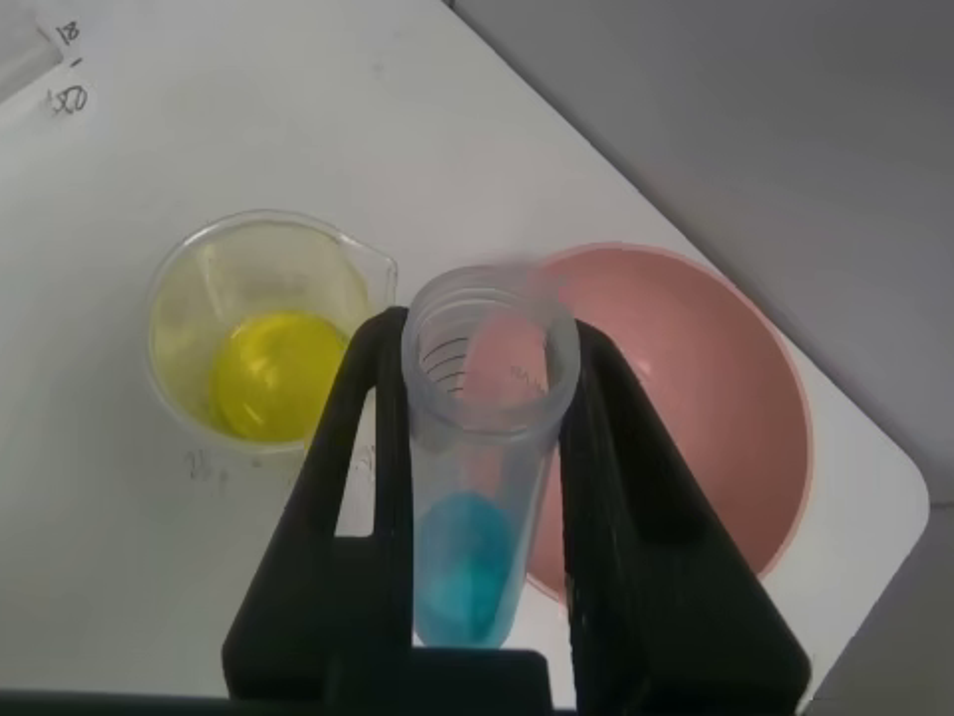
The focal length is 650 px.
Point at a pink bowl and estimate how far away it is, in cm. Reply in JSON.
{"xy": [698, 341], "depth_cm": 29.4}
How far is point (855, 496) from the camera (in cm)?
34.6
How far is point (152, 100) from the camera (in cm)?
32.9
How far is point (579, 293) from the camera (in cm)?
28.7
